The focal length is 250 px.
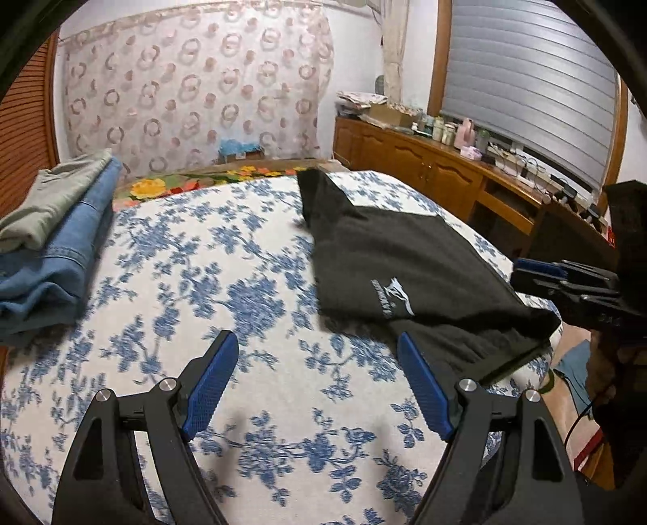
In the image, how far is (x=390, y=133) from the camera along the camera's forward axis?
157.0cm

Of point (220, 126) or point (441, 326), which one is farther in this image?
point (220, 126)

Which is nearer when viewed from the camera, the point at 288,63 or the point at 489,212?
the point at 489,212

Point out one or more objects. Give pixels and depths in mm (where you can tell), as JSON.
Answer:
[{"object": "bed", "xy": [251, 259], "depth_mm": 257}, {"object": "patterned lace curtain", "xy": [194, 89]}, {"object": "white logo", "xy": [394, 301], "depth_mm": 206}, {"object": "grey-green garment", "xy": [49, 202]}, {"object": "pants", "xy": [313, 182], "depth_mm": 295}, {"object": "wooden sideboard", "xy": [424, 162], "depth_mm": 1406}]

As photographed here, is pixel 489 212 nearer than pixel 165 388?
No

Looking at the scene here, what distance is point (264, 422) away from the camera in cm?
13.7

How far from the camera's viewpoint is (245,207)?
13.39 inches

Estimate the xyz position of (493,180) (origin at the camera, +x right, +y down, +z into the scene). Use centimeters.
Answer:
(98.5, -51.3, 107.7)

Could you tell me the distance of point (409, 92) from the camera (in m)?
1.683

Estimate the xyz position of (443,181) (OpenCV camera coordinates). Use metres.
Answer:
(0.775, -0.555, 1.325)

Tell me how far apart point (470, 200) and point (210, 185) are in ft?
4.576

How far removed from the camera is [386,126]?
5.322 feet

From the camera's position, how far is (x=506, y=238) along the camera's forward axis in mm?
1170

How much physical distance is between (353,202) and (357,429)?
322 mm

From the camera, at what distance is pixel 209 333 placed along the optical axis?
0.601ft

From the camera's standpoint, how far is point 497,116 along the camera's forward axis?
3.790 ft

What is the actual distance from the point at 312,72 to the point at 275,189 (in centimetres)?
202.7

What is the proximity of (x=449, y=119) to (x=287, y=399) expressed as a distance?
221.4cm
